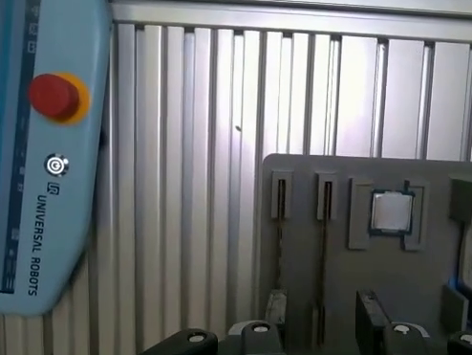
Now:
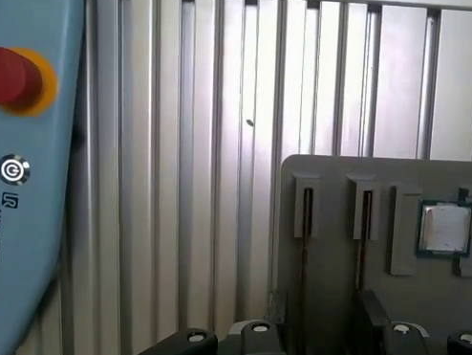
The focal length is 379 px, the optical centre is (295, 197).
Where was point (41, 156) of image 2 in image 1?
[77, 154]
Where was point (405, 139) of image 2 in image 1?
[362, 141]
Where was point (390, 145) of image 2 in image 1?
[349, 146]
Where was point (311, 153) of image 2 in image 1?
[287, 152]
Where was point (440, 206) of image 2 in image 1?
[387, 194]
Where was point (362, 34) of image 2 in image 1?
[326, 59]
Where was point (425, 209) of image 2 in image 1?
[375, 196]
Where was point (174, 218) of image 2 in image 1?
[178, 204]
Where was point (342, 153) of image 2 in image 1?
[311, 153]
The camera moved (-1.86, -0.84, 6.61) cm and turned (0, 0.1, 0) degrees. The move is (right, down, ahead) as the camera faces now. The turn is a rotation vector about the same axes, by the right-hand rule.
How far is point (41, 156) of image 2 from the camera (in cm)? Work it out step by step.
In image 1: (77, 154)
Lens distortion: small
With the camera's turn undone = (77, 154) rotated by (0, -0.1, 0) degrees = (76, 154)
Shift in x = 76 - 41 = 35 px
Pixels from centre = 76 - 295 = -219 px
Depth = (focal length · move right - pixels from centre · move ahead) / shift = (379 · (-1.86) - (-219) · 6.61) / 35 = (-704.94 - (-1447.59)) / 35 = 742.65 / 35 = 21.2 cm
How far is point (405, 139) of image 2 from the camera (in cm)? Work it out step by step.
In image 1: (362, 141)
Lens distortion: small
With the camera's turn undone = (362, 141) rotated by (0, -0.1, 0) degrees = (361, 141)
Shift in x = 361 - 405 = -44 px
Pixels from centre = 361 - 295 = 66 px
Depth = (focal length · move right - pixels from centre · move ahead) / shift = (379 · (-1.86) - 66 · 6.61) / (-44) = (-704.94 - 436.26) / (-44) = -1141.2 / (-44) = 25.9 cm
